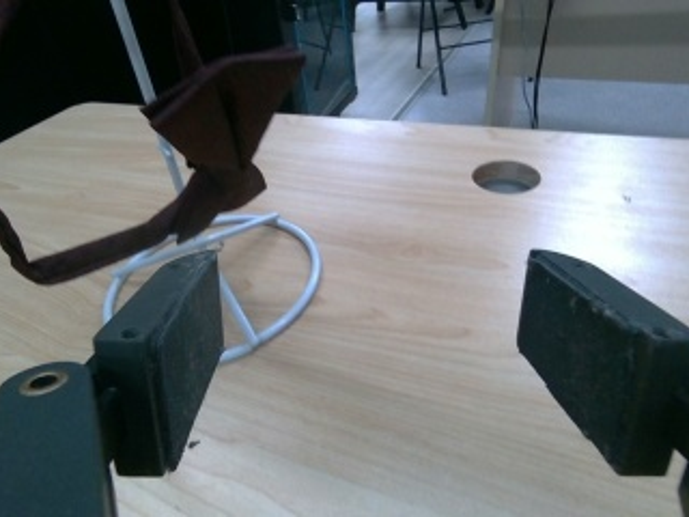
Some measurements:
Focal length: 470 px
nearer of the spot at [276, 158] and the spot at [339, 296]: The spot at [339, 296].
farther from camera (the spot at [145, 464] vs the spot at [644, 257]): The spot at [644, 257].
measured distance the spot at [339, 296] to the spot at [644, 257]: 18.0 cm.
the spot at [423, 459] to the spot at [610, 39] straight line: 140.8 cm.
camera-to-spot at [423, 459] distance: 19.6 cm.
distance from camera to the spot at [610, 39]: 124.2 cm.
